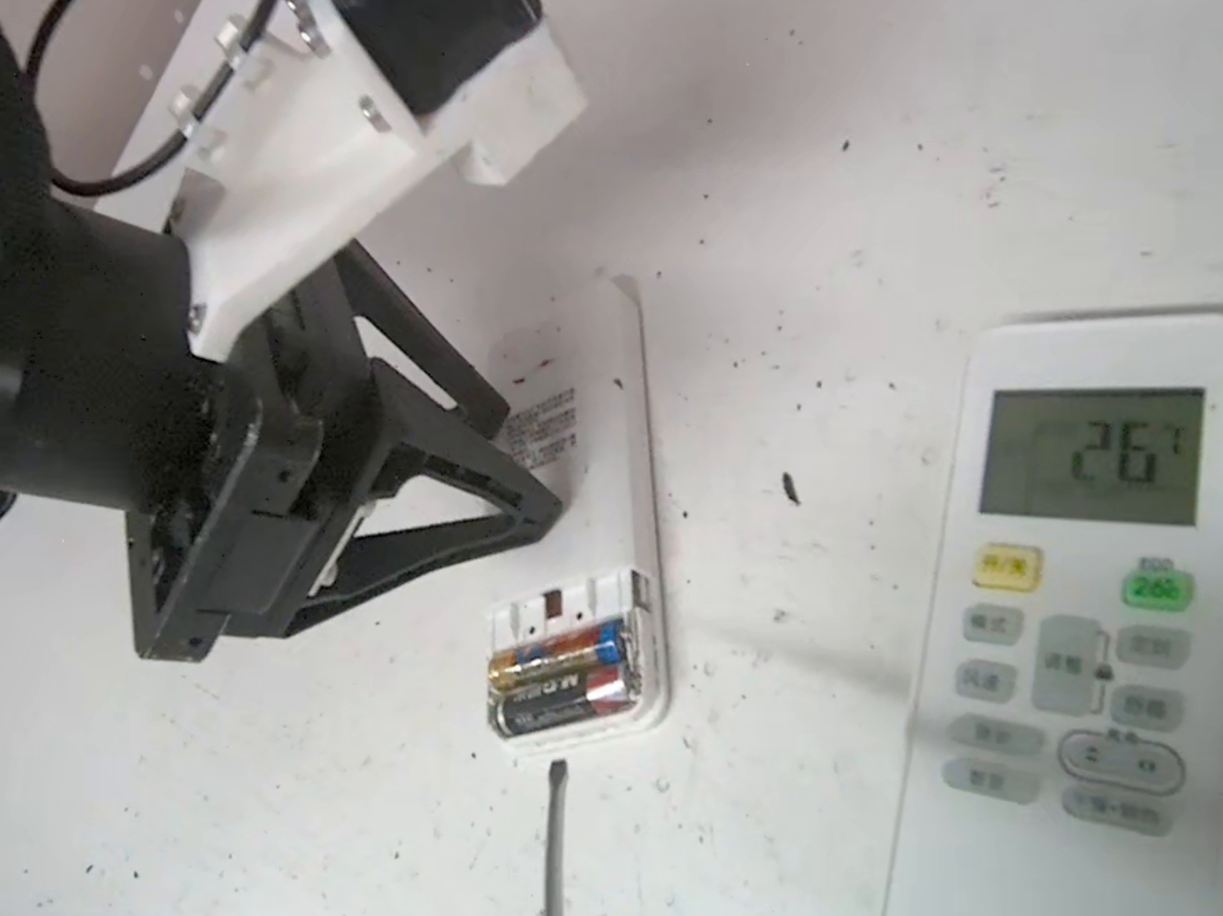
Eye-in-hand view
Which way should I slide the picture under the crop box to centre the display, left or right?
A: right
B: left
B: left
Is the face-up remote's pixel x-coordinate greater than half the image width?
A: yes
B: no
A: yes
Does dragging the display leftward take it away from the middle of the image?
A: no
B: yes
A: no
